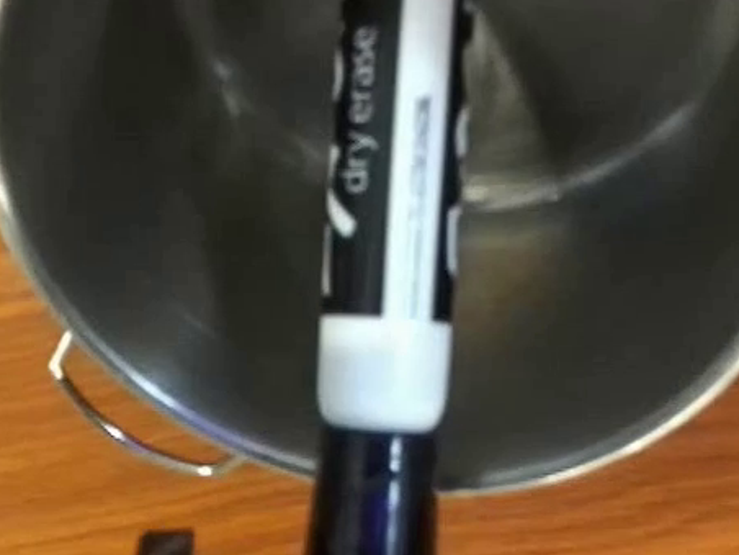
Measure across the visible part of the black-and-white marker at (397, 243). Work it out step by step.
Real size ~ 1.6 cm
Endpoints: (323, 240), (456, 247)
Apparent size = sqrt((456 - 323)**2 + (247 - 240)**2) = 133 px
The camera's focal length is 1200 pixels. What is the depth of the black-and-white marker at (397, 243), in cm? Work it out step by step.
Depth = focal length * real size / apparent size = 1200 * 1.6 / 133 = 14.4 cm
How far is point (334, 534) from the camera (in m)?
0.154
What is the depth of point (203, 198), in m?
0.198
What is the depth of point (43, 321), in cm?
26.5
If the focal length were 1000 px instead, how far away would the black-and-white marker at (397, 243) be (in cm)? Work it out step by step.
Depth = focal length * real size / apparent size = 1000 * 1.6 / 133 = 12.0 cm
